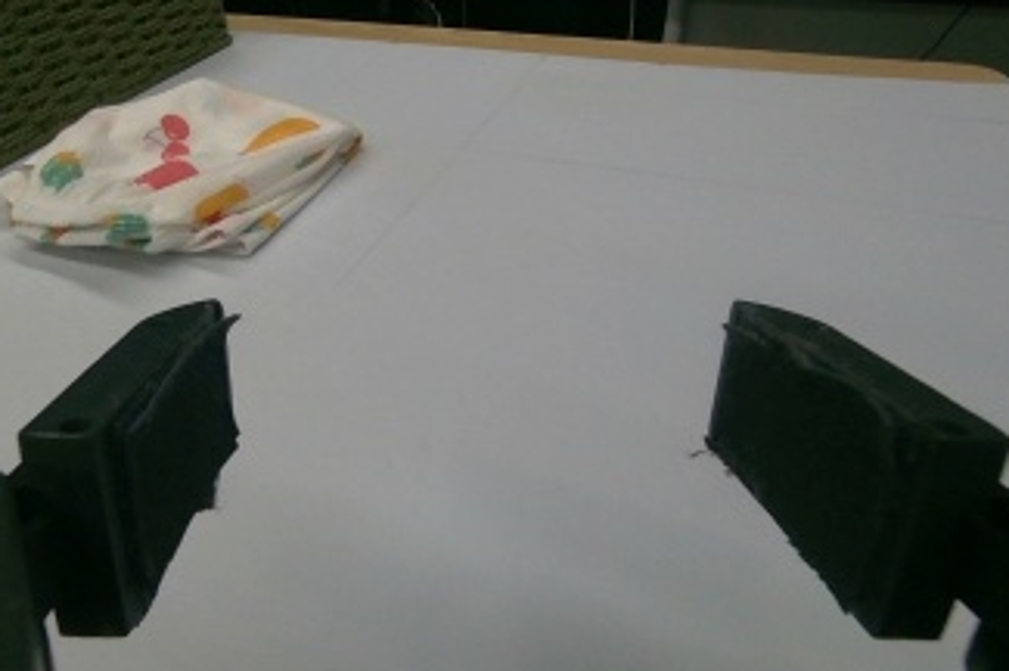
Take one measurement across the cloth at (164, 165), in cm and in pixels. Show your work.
True size ≈ 15.5 cm
Opposite edges: (27, 161), (334, 171)
Size in the image = sqrt((334 - 27)^2 + (171 - 161)^2) = 307 px
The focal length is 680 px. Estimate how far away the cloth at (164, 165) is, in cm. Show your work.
Distance = focal length * true size / size in the image = 680 * 15.5 / 307 = 34.3 cm
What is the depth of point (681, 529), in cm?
18.4
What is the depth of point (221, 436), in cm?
9.8
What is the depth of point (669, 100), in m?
0.39
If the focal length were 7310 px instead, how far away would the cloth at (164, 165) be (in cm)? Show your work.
Distance = focal length * true size / size in the image = 7310 * 15.5 / 307 = 369.1 cm
